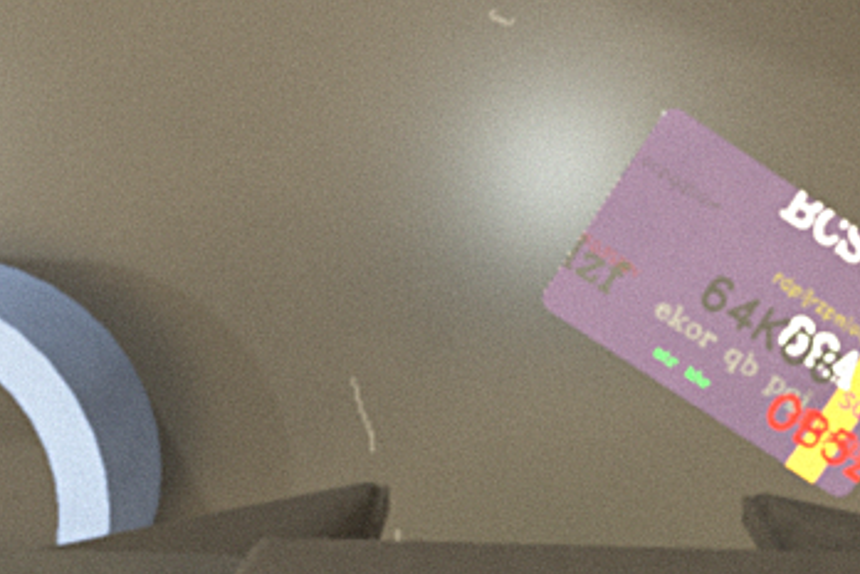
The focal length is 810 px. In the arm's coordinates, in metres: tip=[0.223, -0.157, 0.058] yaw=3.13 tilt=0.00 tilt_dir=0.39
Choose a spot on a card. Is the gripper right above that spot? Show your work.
Card: at (757, 303)
Where the gripper would land: (548, 380)
Offset right in the image ≈ 0.047 m
Offset up in the image ≈ 0.020 m
Image right, in the arm's axes = (cos(yaw), sin(yaw)) = (cos(3.13), sin(3.13)) = (-1.000, 0.012)
Image up, in the arm's axes = (-sin(yaw), cos(yaw)) = (-0.012, -1.000)
Move = offset right * image right + offset up * image up = 0.047 * (-1.000, 0.012) + 0.020 * (-0.012, -1.000) = (-0.047, -0.019) m
New position = tip + move = (0.223, -0.157) + (-0.047, -0.019) = (0.176, -0.176) m
Distance to move = sqrt((-0.047)^2 + (-0.019)^2) = 0.051 m
Lined up (within 0.02 m)? 0.051 >= 0.02, so no
